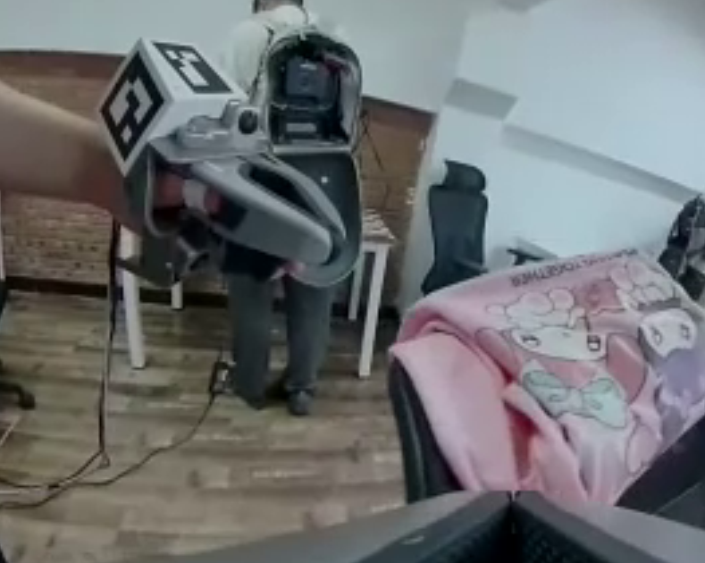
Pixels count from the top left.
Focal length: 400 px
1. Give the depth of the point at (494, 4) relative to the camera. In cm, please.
It's roughly 201.4 centimetres from the lens.
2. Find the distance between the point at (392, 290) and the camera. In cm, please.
Estimated at 274.3 centimetres.
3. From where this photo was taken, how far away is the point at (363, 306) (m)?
Depth: 2.757 metres.
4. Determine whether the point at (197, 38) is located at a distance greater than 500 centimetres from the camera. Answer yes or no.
no
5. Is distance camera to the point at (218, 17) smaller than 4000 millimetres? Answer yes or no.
yes
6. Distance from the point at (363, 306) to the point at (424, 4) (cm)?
Close to 189.5 centimetres.
